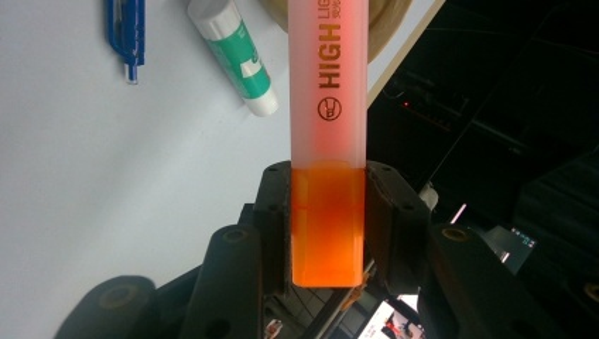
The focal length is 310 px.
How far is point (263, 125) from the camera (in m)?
0.285
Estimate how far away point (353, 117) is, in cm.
8.2
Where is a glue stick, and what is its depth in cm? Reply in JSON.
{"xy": [215, 16], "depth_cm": 15.6}
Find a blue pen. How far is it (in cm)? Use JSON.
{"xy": [126, 37], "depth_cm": 14.2}
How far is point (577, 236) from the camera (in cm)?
193.8
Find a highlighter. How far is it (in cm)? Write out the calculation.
Position in the image: (327, 21)
Endpoints: (291, 143), (365, 143)
Size in pixels = 365 - 291 = 74 px
Actual size: about 2.0 cm
Distance = focal length * actual size / size in pixels = 310 * 2.0 / 74 = 8.4 cm
